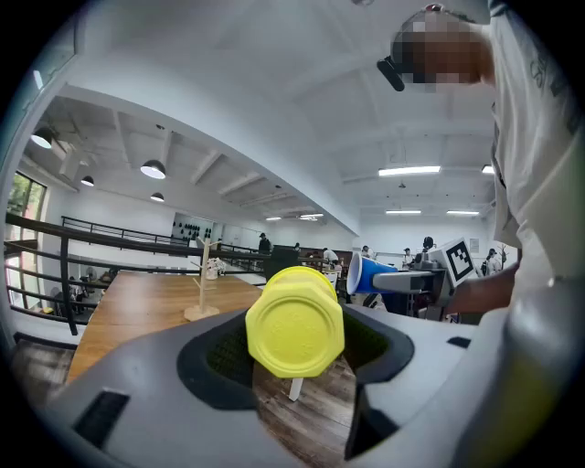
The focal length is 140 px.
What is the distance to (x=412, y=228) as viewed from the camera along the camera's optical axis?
4577mm

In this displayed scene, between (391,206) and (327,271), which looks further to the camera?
(391,206)

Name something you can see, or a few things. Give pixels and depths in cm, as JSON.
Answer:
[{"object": "yellow cup", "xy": [294, 323], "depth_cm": 7.8}, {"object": "mug tree", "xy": [202, 288], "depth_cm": 49.8}]

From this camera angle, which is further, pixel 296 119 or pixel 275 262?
pixel 296 119

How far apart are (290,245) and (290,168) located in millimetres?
4931

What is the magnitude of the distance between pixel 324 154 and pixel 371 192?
2.295 m

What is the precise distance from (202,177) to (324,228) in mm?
6062

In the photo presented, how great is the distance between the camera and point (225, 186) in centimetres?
592.7

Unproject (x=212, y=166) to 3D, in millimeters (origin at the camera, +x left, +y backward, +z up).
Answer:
(3021, -4385, 2549)

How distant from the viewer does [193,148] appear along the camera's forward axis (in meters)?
3.363

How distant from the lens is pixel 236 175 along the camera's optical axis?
15.999 ft

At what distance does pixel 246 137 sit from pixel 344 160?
2703 millimetres

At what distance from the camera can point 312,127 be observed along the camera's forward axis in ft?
7.980

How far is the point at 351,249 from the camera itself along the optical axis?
582.3 cm

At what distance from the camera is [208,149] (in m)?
3.523

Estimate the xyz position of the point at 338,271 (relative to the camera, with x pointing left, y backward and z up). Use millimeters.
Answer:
(-1243, -3645, -997)

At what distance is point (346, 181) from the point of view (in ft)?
12.969

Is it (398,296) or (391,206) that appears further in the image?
(391,206)
